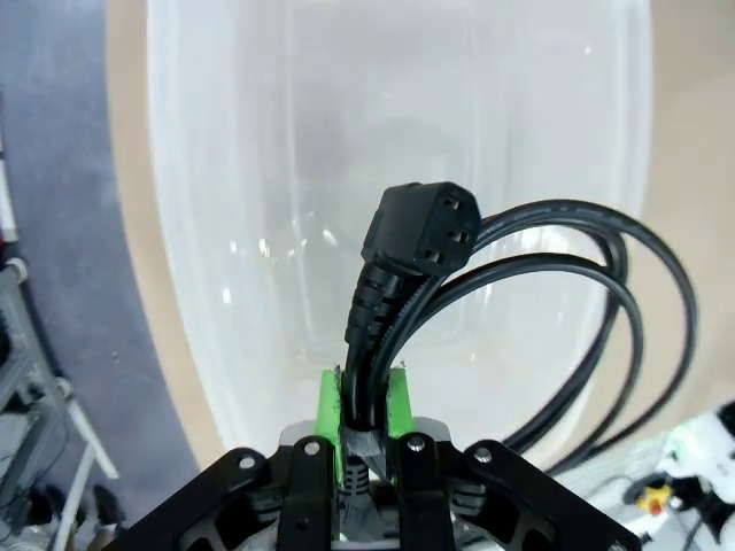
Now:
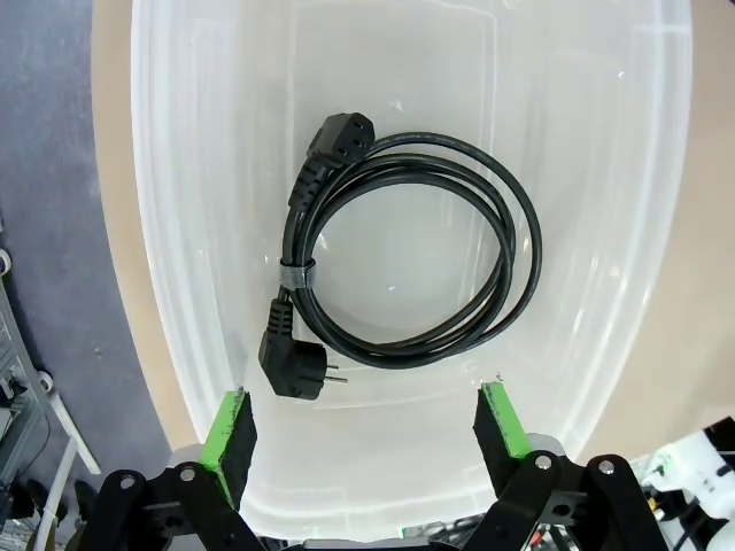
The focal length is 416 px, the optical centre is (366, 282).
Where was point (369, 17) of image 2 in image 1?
[358, 19]
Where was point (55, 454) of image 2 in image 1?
[73, 459]
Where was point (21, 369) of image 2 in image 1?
[38, 375]
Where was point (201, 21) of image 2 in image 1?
[207, 28]
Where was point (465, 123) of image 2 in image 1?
[452, 110]
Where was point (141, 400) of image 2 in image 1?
[159, 402]
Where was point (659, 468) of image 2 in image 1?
[672, 454]
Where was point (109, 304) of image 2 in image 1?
[125, 309]
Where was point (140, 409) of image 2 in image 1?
[158, 411]
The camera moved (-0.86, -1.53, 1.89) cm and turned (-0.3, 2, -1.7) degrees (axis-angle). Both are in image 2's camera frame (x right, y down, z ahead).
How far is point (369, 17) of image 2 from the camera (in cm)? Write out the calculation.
Match in image 1: (358, 19)
Lens distortion: too large to triangulate
Depth ≈ 19.0 cm
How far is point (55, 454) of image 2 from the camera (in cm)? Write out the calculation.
Match in image 1: (73, 459)
Lens distortion: too large to triangulate
Depth ≈ 132.5 cm
